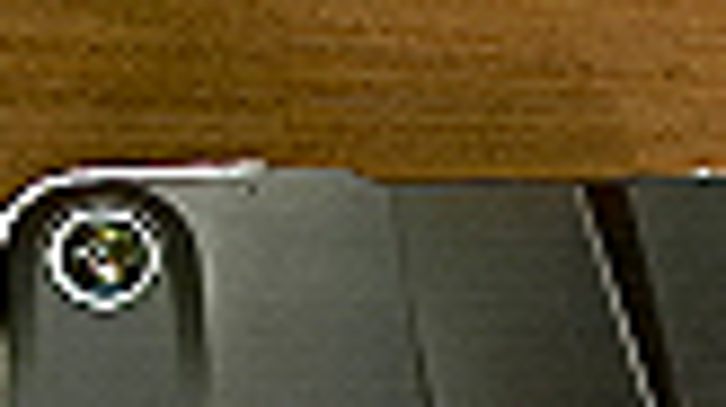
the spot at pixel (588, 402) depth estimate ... 546mm.
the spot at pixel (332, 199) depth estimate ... 528mm.
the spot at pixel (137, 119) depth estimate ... 813mm.
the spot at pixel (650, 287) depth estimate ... 567mm.
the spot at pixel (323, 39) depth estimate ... 872mm.
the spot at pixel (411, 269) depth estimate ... 565mm.
